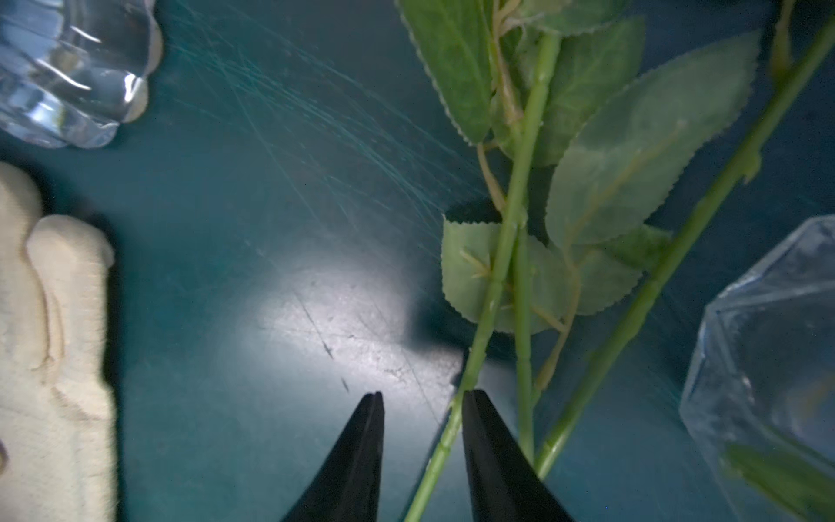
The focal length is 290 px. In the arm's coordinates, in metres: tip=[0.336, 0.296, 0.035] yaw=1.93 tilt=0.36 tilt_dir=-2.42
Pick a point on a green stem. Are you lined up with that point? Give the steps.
Green stem: at (735, 171)
Spot straight below the gripper: (426, 375)
Gap right in the image: about 0.096 m
Gap up in the image: about 0.074 m
Image right, in the arm's axes = (cos(yaw), sin(yaw)) = (cos(1.93), sin(1.93)) = (-0.352, 0.936)
Image up, in the arm's axes = (-sin(yaw), cos(yaw)) = (-0.936, -0.352)
Move = gap right * image right + gap up * image up = 0.096 * (-0.352, 0.936) + 0.074 * (-0.936, -0.352) = (-0.103, 0.064) m
Goal = tip + move = (0.336, 0.296) + (-0.103, 0.064) = (0.233, 0.360) m
Distance to move = sqrt((-0.103)^2 + 0.064^2) = 0.121 m
Lined up (within 0.02 m)? 0.121 >= 0.02, so no
